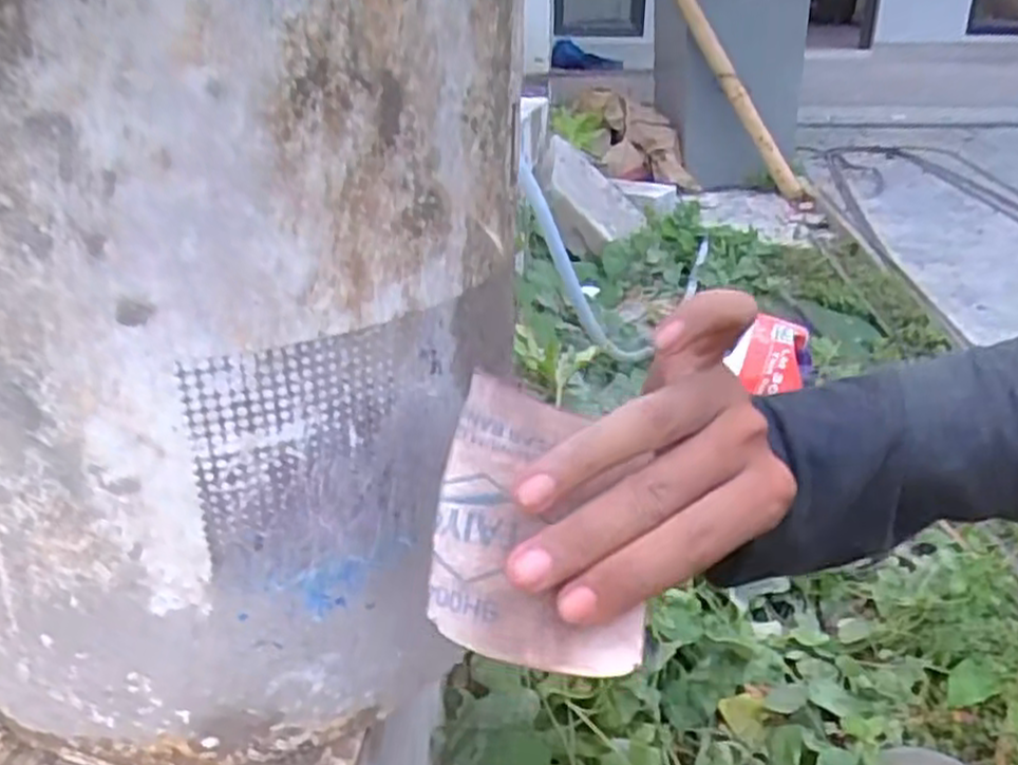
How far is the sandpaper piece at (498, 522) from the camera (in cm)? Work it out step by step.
Edge pixels: (511, 376), (511, 664)
Real span ≈ 9.7 cm
Span in pixels = 664 − 376 = 288 px
Focal length ≈ 830 px
Distance = focal length × real span ÷ span in pixels = 830 × 9.7 ÷ 288 = 28.0 cm
